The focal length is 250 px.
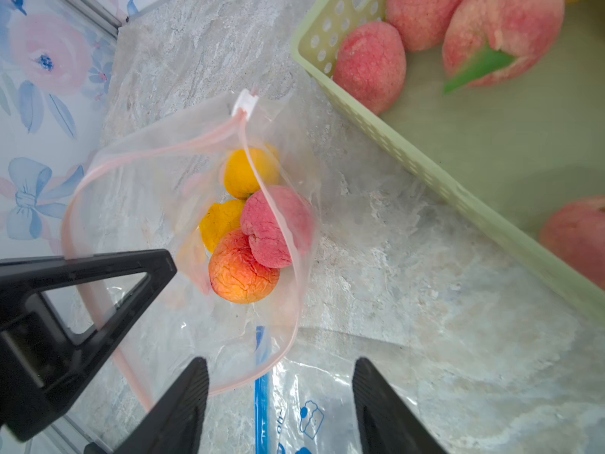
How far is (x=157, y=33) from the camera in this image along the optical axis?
1.467 ft

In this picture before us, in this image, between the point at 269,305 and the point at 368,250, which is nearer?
the point at 368,250

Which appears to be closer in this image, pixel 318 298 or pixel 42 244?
pixel 318 298

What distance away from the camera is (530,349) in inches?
7.88

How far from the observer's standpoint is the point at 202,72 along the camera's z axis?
38.2 centimetres

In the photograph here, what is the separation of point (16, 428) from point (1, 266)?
0.06 meters

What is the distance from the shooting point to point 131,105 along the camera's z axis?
451 mm

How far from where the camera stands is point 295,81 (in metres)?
0.31

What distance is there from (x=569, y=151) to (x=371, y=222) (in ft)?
0.48

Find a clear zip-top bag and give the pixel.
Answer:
[155, 204]

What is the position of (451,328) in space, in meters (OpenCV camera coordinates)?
(0.121, 0.078, 0.219)

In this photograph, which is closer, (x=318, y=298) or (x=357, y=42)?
(x=357, y=42)

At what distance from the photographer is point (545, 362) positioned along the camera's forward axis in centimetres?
19.6

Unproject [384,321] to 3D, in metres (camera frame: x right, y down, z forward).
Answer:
(0.073, 0.080, 0.239)

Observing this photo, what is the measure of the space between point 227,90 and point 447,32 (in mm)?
269

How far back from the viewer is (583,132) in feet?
0.67

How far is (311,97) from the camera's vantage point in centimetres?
30.0
